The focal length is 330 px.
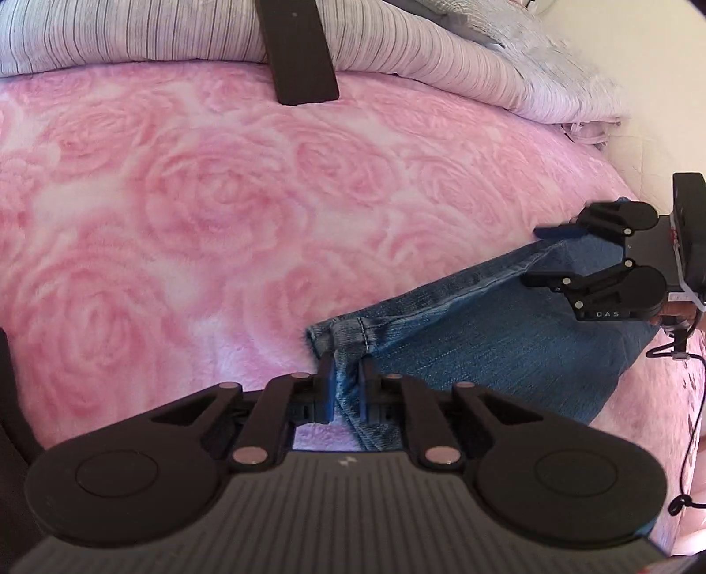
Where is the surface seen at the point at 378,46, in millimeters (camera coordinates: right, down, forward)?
(44, -308, 338)

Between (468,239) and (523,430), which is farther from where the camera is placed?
(468,239)

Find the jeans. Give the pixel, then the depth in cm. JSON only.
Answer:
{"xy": [463, 348], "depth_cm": 20.6}

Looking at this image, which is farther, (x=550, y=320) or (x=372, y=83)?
(x=372, y=83)

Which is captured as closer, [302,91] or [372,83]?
[302,91]

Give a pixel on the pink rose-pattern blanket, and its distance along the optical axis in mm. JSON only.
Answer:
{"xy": [198, 221], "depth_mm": 199}

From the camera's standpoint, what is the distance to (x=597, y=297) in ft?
0.763

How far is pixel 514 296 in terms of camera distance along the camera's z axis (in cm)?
25.5

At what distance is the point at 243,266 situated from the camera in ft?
0.639

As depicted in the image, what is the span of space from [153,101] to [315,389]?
0.310 meters

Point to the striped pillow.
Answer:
(110, 35)

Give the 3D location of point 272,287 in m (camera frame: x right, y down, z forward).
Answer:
(-0.043, 0.000, 0.194)

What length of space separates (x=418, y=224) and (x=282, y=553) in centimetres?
26.2

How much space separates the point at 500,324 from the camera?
0.229 m

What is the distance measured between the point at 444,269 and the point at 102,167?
0.931 ft

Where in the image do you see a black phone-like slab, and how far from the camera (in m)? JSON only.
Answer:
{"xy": [300, 48], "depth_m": 0.282}

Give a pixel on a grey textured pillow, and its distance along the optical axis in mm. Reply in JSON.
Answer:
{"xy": [530, 48], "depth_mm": 612}

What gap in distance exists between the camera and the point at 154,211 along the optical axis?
19.0 cm

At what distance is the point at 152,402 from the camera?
5.32 inches

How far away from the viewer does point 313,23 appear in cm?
27.4

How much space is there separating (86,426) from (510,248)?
0.372 m

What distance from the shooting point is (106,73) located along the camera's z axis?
0.225 m
